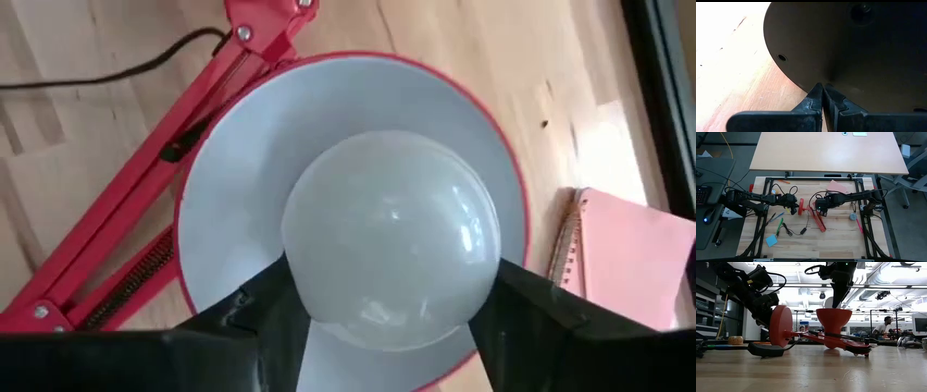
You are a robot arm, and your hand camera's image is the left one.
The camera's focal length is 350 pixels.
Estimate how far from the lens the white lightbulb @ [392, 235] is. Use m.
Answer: 0.077 metres.
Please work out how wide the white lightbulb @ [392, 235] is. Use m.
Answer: 0.051 metres.
